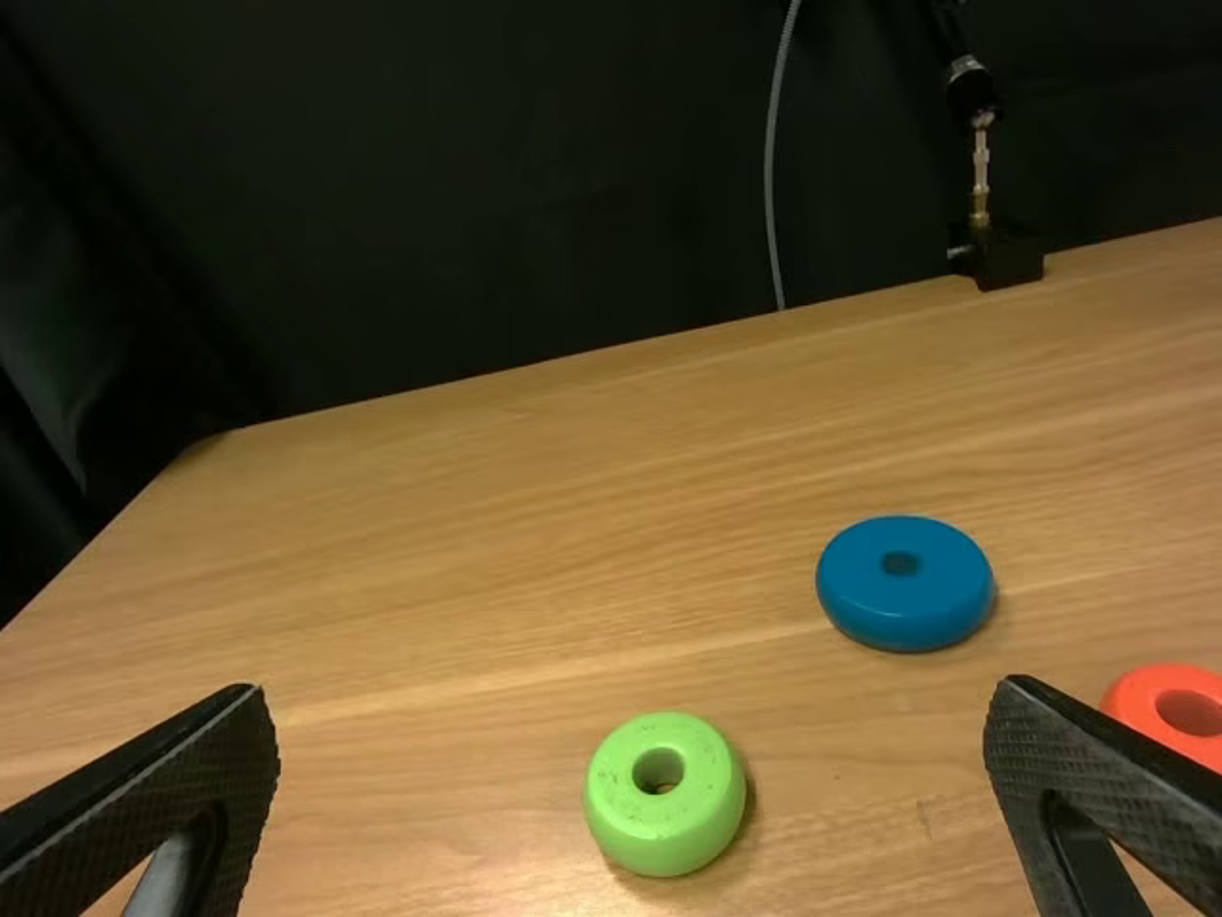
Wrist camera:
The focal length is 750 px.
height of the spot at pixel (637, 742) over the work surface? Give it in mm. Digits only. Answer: 20
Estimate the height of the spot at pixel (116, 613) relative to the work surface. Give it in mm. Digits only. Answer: 0
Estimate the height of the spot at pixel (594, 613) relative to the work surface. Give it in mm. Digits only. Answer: 0
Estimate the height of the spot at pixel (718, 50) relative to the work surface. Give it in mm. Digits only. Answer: 190
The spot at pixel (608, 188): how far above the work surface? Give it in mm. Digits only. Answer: 104
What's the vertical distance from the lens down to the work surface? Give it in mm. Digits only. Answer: 223
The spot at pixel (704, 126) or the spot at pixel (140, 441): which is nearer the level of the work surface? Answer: spot at pixel (140, 441)
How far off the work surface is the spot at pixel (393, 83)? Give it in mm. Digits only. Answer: 224
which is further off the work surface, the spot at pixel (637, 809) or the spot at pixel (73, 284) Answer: spot at pixel (73, 284)
